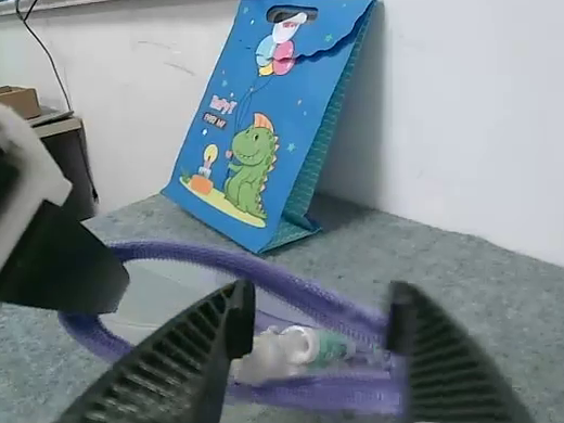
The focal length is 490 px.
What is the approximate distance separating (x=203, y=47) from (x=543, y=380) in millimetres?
580

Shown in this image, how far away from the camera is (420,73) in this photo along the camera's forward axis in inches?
17.29

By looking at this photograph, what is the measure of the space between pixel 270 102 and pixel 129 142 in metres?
0.564

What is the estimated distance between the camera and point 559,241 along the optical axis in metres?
0.397

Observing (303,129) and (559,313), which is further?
(303,129)

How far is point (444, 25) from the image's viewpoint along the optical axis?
1.343ft

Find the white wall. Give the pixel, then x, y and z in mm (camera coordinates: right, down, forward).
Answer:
[482,98], at (168, -95, 405)

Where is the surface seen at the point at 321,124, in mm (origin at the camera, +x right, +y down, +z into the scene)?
(36, -80, 444)

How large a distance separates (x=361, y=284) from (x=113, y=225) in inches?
11.90

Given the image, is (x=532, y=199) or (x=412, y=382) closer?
(x=412, y=382)

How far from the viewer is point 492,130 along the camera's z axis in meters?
0.407

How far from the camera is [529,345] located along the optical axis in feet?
1.061

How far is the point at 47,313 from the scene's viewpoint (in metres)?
0.413

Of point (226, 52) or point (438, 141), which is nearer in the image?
point (438, 141)

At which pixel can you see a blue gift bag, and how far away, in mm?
[264, 109], 497 mm

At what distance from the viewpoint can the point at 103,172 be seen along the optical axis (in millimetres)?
1136

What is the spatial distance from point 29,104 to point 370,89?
104.3 cm

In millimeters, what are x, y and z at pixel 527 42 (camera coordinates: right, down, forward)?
(187, -128, 365)

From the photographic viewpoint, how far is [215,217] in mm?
510
